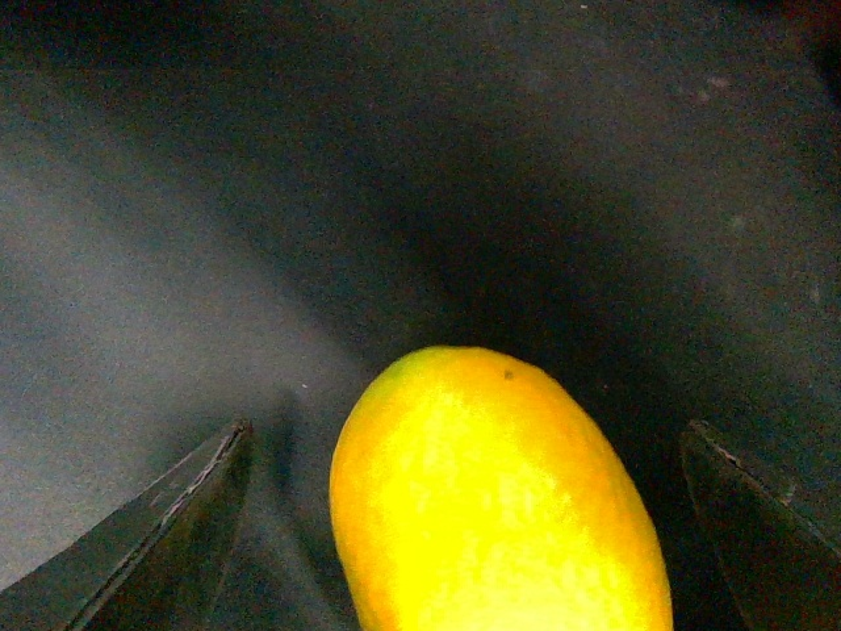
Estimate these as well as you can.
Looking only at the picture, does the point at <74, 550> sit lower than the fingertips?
yes
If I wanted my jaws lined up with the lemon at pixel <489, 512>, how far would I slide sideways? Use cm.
0.2 to the right
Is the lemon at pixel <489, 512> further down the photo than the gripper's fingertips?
yes
